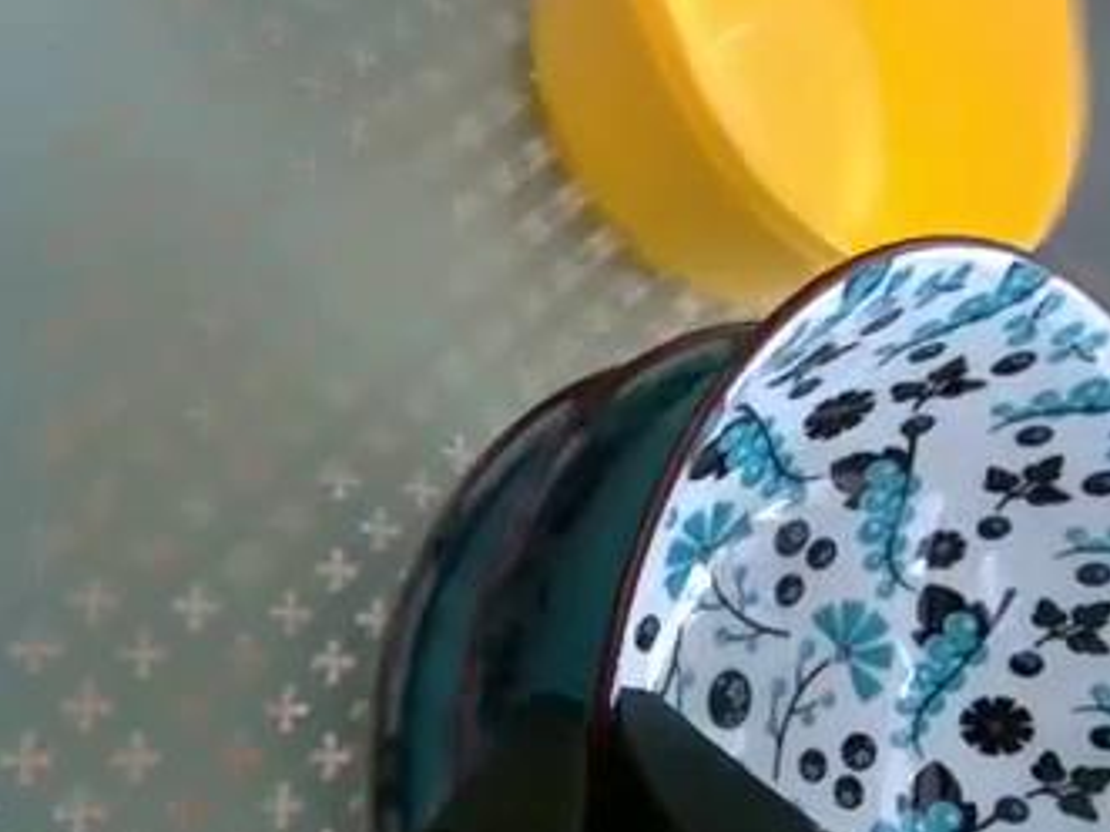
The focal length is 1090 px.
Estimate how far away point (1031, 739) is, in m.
0.168
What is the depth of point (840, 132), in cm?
24.7
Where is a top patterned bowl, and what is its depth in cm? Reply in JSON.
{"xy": [927, 612], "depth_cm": 17.1}
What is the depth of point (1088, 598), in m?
0.166
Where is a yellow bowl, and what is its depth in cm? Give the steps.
Pixel: (816, 95)
Opposite edges: (551, 122), (1084, 122)
Apparent size = 1084 - 551 = 533 px
Real size ≈ 11.3 cm
Depth = focal length * real size / apparent size = 1090 * 11.3 / 533 = 23.1 cm
